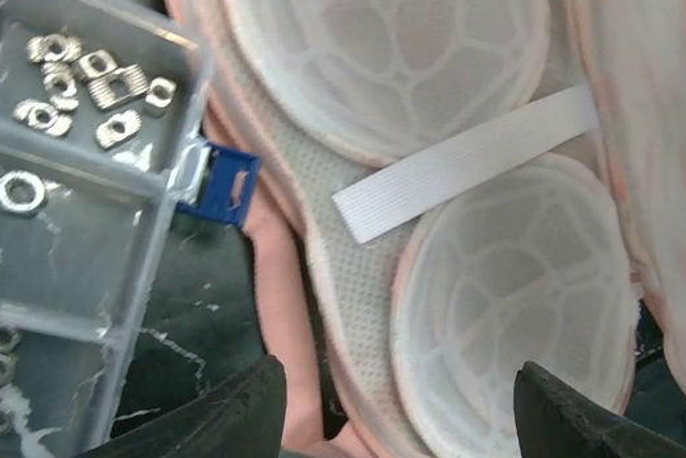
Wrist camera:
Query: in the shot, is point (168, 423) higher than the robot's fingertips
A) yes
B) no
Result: B
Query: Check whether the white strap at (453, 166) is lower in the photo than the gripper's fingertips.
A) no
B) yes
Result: A
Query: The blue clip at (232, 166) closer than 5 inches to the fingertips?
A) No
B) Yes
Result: B
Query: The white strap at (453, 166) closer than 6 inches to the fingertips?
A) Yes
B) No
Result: A
